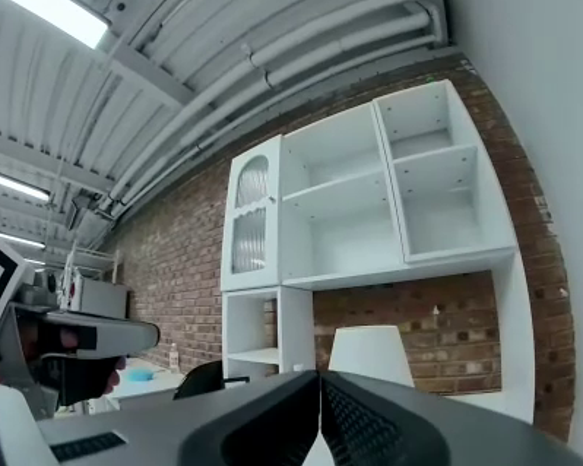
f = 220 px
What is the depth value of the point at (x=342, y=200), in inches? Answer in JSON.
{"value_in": 32.5}
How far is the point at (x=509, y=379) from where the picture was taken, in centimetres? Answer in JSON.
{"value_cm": 36.9}
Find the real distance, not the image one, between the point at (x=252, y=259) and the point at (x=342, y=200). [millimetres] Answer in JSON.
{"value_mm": 404}
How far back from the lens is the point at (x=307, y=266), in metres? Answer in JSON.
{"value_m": 0.891}
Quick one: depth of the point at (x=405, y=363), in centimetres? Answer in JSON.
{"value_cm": 36.5}
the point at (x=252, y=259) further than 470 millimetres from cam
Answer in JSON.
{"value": true}
